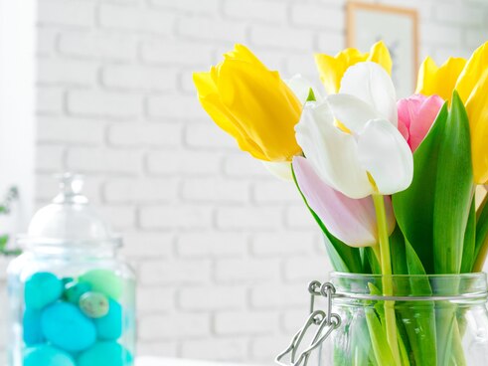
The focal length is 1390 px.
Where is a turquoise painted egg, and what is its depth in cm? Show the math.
Location: (68, 327)
Opposite edges: (43, 311), (92, 343)
Apparent size = √((92 − 43)² + (343 − 311)²) = 59 px
True size ≈ 5.2 cm
Depth = focal length × true size / apparent size = 1390 × 5.2 / 59 = 122.5 cm
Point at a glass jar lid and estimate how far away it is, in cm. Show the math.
Location: (68, 220)
Opposite edges: (30, 223), (100, 218)
Apparent size = √((100 − 30)² + (223 − 218)²) = 70 px
True size ≈ 6.5 cm
Depth = focal length × true size / apparent size = 1390 × 6.5 / 70 = 129.1 cm
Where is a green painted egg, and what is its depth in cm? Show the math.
Location: (104, 361)
Opposite edges: (78, 364), (132, 359)
Apparent size = √((132 − 78)² + (364 − 359)²) = 54 px
True size ≈ 4.9 cm
Depth = focal length × true size / apparent size = 1390 × 4.9 / 54 = 126.1 cm
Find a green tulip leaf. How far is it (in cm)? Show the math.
Location: (452, 190)
Opposite edges: (446, 272), (456, 92)
Apparent size = √((456 − 446)² + (272 − 92)²) = 180 px
True size ≈ 10.8 cm
Depth = focal length × true size / apparent size = 1390 × 10.8 / 180 = 83.4 cm
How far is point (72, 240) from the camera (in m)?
1.27
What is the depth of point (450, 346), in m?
0.84
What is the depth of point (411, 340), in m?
0.84
